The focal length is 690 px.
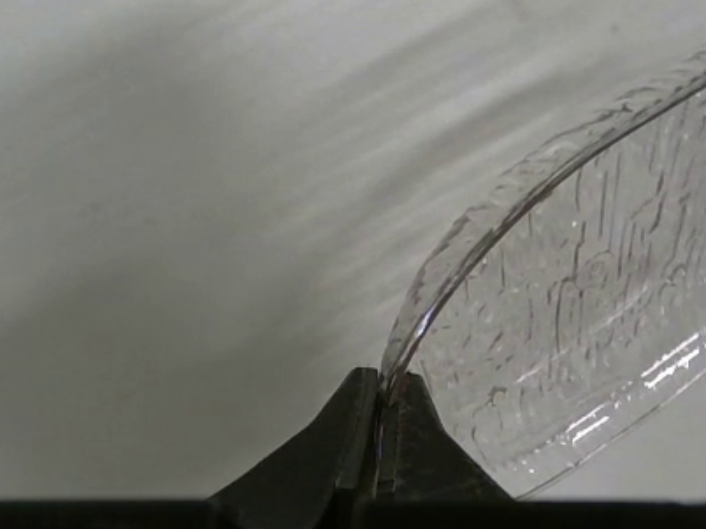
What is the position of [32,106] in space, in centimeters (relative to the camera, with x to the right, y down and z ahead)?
(-6.7, -3.3, 15.3)

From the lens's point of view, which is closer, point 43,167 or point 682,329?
point 43,167

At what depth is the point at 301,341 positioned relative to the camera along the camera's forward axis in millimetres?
190

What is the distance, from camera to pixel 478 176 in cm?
18.7

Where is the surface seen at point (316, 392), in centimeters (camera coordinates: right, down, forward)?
(-1.0, 3.7, 19.8)

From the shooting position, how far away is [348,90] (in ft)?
0.555

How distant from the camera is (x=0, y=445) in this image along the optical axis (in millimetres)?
178

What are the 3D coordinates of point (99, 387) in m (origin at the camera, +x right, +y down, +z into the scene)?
(-0.064, 0.032, 0.179)

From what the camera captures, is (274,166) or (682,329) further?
(682,329)

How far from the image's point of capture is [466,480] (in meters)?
0.084

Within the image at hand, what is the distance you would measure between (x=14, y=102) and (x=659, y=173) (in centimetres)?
14.5

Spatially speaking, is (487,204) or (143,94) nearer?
(143,94)

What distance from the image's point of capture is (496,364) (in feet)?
0.564

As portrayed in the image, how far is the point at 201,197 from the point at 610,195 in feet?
0.321

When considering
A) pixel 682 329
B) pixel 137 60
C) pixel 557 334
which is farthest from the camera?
pixel 682 329

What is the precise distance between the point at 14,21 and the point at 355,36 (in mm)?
71

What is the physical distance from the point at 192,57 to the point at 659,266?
5.00 inches

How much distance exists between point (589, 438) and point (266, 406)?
3.84 inches

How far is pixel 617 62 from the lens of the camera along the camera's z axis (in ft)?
0.611

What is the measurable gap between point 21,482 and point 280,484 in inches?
5.06

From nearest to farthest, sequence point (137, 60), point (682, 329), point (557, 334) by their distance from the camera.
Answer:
1. point (137, 60)
2. point (557, 334)
3. point (682, 329)

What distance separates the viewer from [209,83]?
0.526 ft

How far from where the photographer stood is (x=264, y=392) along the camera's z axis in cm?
19.3
